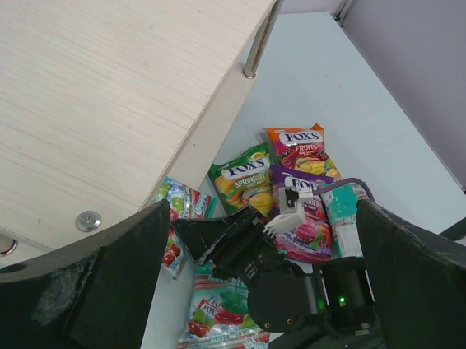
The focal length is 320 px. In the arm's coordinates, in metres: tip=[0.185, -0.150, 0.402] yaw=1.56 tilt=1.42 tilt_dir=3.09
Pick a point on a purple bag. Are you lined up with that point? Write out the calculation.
Purple bag: at (306, 243)
Where the gripper would land if it went straight down: (186, 308)
Error right in the picture ~ 0.188 m
Error up in the picture ~ 0.107 m
Picture right, in the arm's axes = (cos(yaw), sin(yaw)) = (cos(1.56), sin(1.56)) = (0.011, 1.000)
Picture up, in the arm's axes = (-sin(yaw), cos(yaw)) = (-1.000, 0.011)
Move = error right * picture right + error up * picture up = 0.188 * (0.011, 1.000) + 0.107 * (-1.000, 0.011) = (-0.105, 0.189) m
Goal = tip + move = (0.185, -0.150) + (-0.105, 0.189) = (0.080, 0.039) m
Length of the move = sqrt((-0.105)**2 + 0.189**2) = 0.216 m
Lined up (within 0.02 m)? 0.216 >= 0.02, so no
